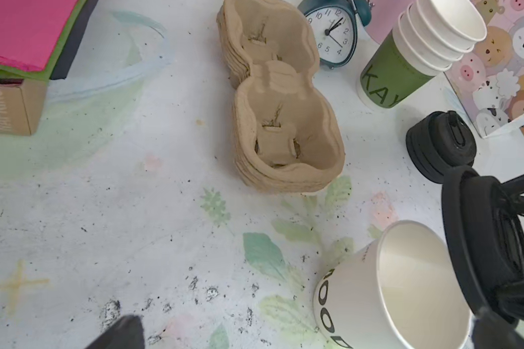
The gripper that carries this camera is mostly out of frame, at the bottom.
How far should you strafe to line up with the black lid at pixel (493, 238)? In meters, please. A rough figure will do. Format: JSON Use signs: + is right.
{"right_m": 0.09}

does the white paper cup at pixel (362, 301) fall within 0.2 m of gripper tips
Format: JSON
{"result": true}

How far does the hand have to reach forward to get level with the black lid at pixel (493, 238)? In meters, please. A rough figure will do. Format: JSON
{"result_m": 0.07}

